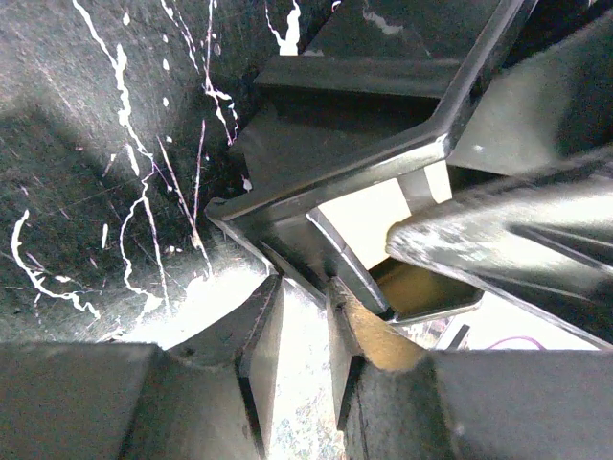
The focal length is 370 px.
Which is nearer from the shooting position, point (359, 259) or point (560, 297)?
point (560, 297)

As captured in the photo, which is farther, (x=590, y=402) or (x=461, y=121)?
(x=461, y=121)

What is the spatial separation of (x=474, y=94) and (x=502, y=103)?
0.190ft

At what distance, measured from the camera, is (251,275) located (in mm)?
166

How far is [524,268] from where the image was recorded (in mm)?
108

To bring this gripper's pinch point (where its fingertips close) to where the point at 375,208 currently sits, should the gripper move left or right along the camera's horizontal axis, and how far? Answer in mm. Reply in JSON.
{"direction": "right", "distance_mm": 25}

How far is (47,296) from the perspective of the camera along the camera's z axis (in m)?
0.10

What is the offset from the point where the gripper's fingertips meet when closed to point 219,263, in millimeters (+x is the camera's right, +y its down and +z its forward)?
(-33, -7, 1)

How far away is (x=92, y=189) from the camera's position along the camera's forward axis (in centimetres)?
10.5

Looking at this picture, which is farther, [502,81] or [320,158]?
[502,81]

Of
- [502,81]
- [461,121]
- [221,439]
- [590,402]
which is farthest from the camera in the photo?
[502,81]

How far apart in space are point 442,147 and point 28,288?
0.11 metres

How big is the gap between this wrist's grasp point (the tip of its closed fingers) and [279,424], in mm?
123

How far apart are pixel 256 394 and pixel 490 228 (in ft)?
0.24

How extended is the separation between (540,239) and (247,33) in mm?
113

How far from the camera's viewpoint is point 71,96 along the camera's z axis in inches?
3.73

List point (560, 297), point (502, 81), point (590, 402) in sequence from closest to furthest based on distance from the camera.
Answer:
point (590, 402), point (560, 297), point (502, 81)

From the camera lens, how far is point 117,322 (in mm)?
124

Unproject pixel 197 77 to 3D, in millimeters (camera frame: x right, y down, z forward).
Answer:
(-35, -50, 119)

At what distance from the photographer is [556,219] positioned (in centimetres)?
9.3

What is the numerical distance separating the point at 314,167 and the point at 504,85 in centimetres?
8.5

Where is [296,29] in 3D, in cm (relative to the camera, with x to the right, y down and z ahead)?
(-0.4, -7.9, 14.3)

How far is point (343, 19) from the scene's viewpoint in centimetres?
14.2

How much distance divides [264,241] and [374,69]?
2.42 inches

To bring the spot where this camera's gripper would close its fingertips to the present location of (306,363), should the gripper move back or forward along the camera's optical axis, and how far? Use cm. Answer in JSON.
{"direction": "forward", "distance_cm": 7.8}

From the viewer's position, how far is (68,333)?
0.369 feet

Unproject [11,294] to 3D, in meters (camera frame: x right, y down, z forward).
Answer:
(-0.079, 0.016, 0.098)
